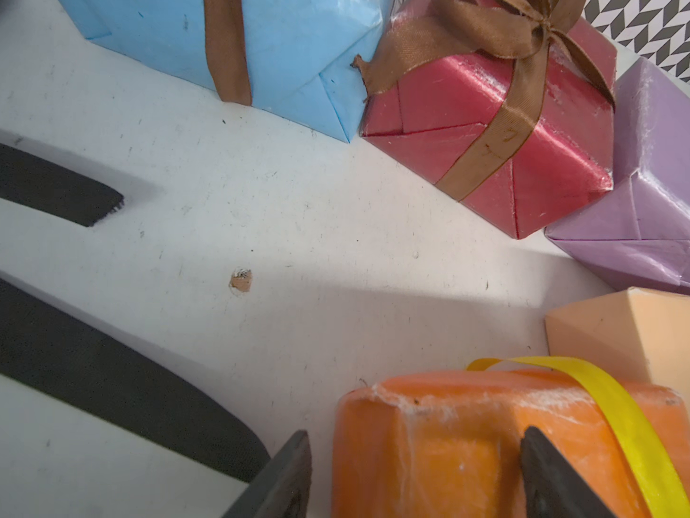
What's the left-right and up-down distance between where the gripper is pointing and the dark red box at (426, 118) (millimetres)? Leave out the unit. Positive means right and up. [20, 70]
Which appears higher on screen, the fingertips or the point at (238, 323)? The point at (238, 323)
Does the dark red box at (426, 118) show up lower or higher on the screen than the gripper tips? Higher
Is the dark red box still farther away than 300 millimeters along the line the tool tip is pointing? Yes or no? No
